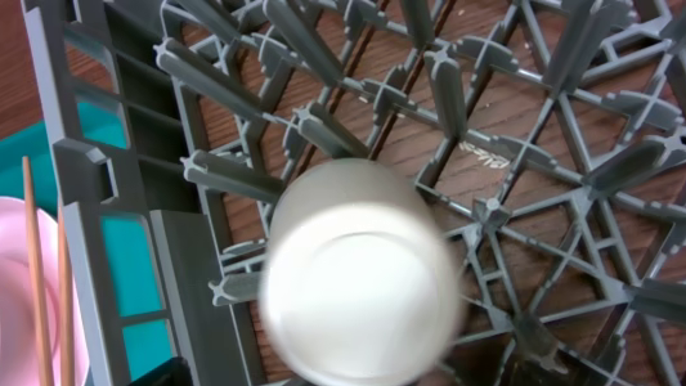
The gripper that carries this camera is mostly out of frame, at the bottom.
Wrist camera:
Q1. To get the tool pointing straight at the small white cup at (362,310), which way do I go and by how much?
A1. right: 4 millimetres / up: 3 millimetres

Q2. Moving forward 9.7 millimetres along where it's aimed, does the hand stay short of the small white cup at (362,310)? (yes/no)
A2. yes

